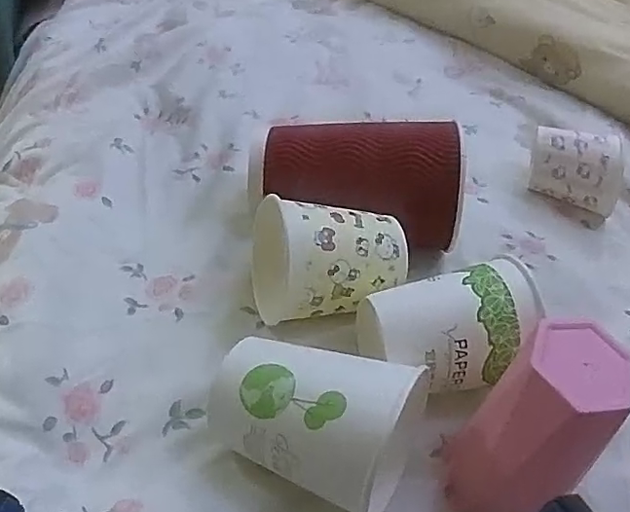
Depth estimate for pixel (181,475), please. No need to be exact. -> I'd estimate 25 cm.
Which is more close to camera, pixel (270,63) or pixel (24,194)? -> Pixel (24,194).
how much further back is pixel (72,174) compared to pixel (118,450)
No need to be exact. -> Something like 13 cm.
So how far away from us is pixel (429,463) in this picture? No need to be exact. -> Around 28 cm.
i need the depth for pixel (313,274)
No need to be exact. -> Its depth is about 30 cm.
